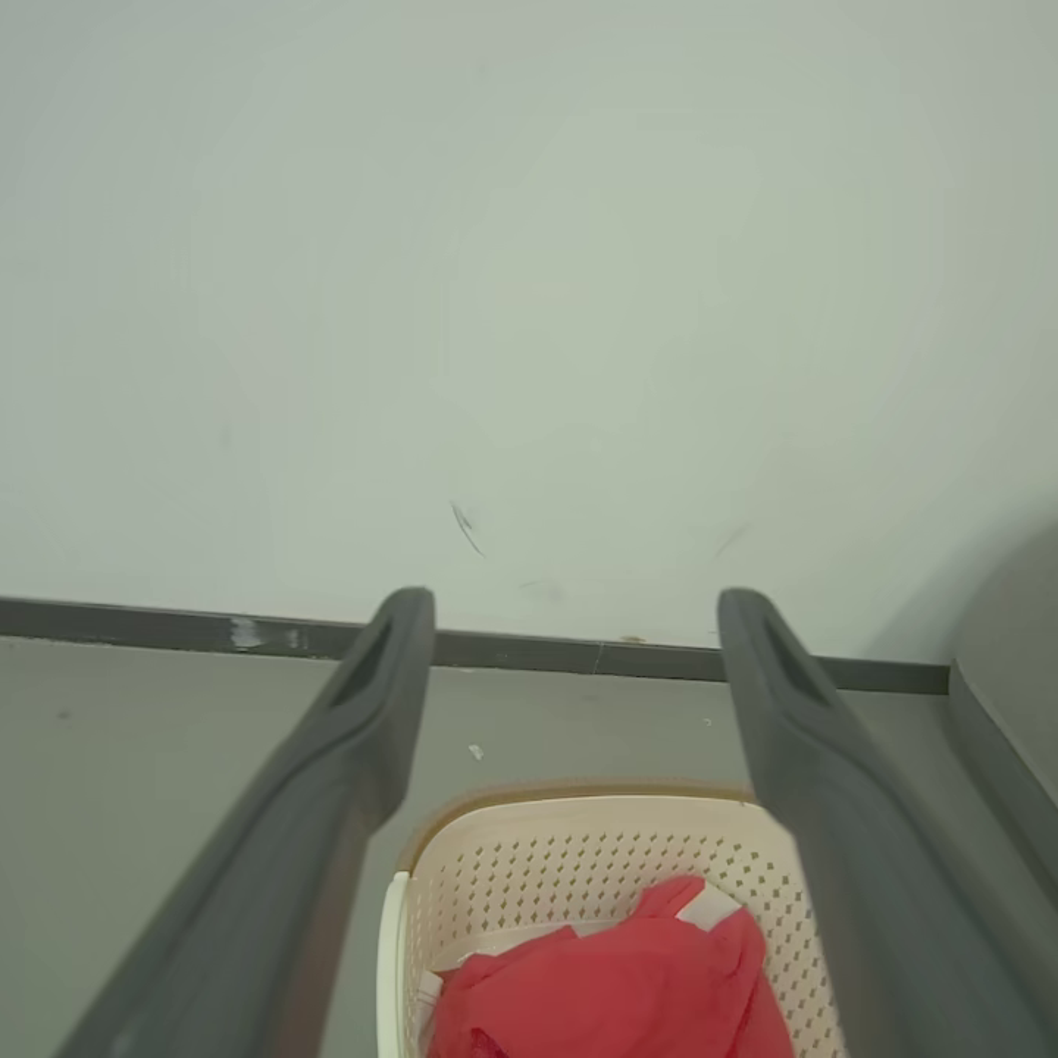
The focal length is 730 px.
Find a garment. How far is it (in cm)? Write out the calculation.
Location: (644, 989)
Endpoints: (459, 967), (761, 967)
Size in the image = 761 - 459 = 302 px
Physical size ~ 20.1 cm
Depth = focal length * physical size / size in the image = 730 * 20.1 / 302 = 48.6 cm
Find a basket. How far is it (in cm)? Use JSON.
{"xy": [540, 857], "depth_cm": 48.2}
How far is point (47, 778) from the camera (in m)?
0.55
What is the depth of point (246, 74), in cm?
44.3
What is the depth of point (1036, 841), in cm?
63.8
